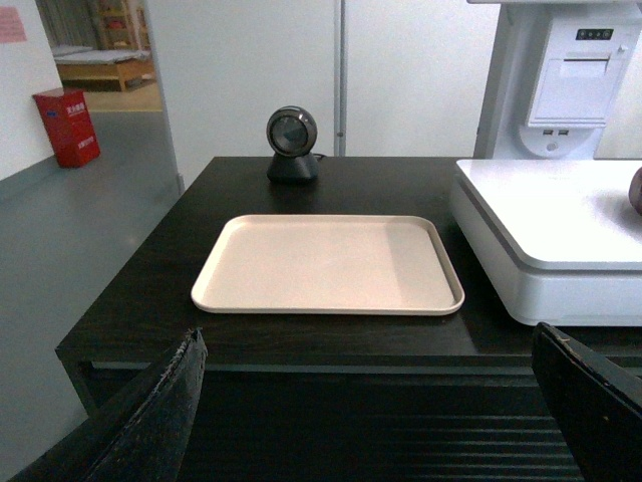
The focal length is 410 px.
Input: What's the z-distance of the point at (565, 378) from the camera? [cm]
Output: 9 cm.
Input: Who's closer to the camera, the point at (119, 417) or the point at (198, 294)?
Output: The point at (119, 417).
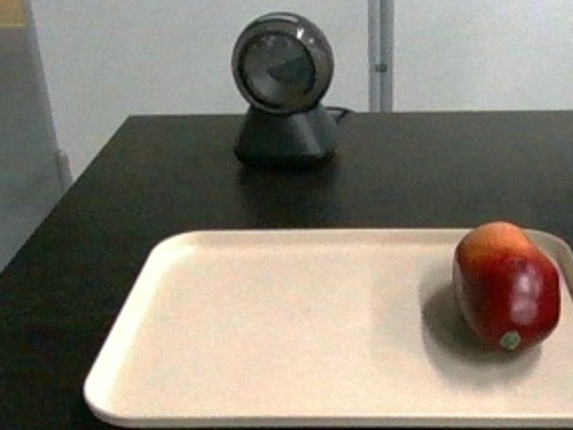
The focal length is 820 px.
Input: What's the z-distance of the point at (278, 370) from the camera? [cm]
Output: 47 cm.
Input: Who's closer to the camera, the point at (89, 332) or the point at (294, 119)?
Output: The point at (89, 332).
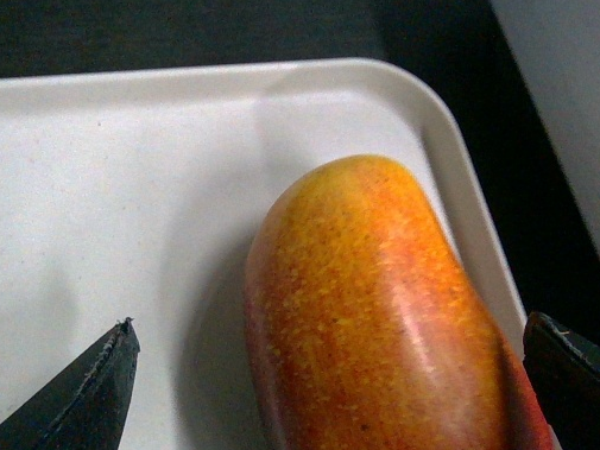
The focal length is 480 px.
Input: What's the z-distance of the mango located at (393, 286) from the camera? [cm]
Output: 9 cm.
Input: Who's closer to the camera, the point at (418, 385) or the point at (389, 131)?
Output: The point at (418, 385).
